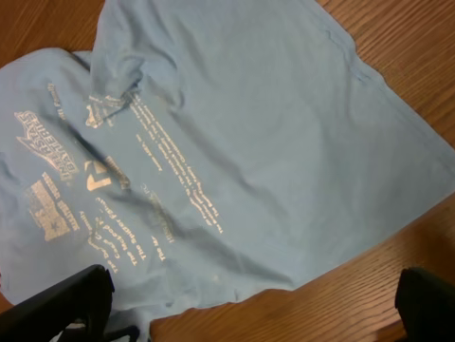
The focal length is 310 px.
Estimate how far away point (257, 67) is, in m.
0.328
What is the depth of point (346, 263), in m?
0.341
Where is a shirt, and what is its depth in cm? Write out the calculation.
Pixel: (237, 142)
Endpoints: (97, 34), (263, 290)
Size in pixels = √((263 - 97)² + (290 - 34)²) = 305 px
Real size ≈ 37.3 cm
Distance from the camera = focal length · real size / size in pixels = 310 · 37.3 / 305 = 37.9 cm
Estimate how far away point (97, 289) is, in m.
0.087
